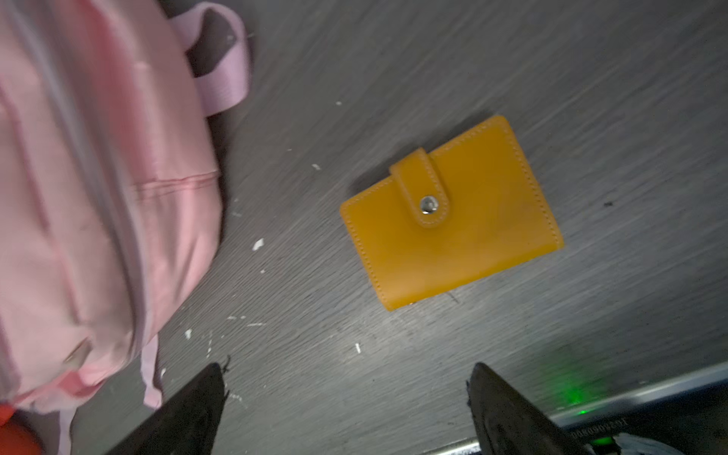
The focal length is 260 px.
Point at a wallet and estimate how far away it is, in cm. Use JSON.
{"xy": [453, 212], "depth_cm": 14.1}
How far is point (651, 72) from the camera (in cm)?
11.9
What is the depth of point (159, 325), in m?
0.197
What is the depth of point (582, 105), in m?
0.129
